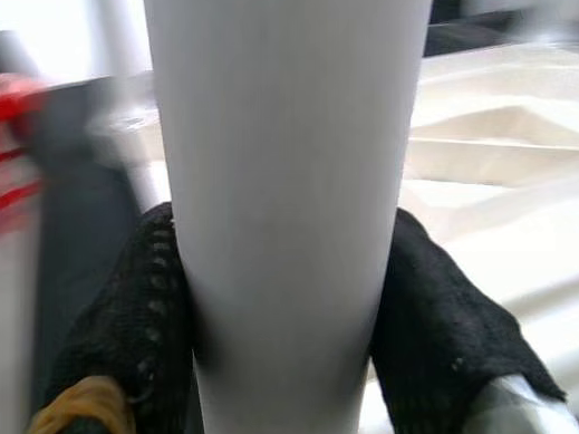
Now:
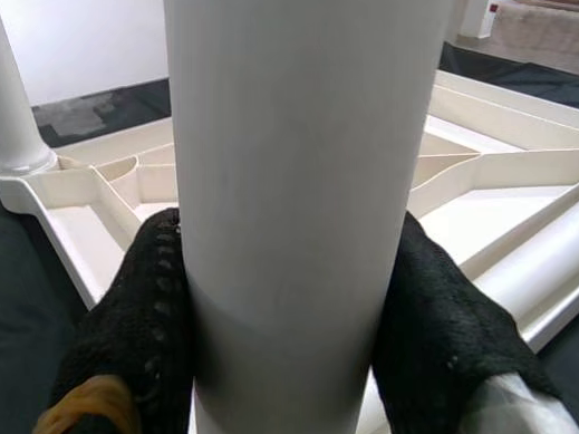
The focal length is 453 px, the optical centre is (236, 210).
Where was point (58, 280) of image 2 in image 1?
hidden
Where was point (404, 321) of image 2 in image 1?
on the gripper
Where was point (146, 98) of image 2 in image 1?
hidden
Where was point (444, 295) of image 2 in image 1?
on the gripper
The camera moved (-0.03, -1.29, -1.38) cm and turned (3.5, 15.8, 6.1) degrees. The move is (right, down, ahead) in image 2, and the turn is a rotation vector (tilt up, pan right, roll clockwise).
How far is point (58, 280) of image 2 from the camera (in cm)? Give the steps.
In image 1: hidden, so can't triangulate
Depth by eye ~ 29.9 cm
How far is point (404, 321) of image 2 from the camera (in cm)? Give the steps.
In image 1: it moves with the camera, so can't triangulate
Depth by eye ~ 6.6 cm
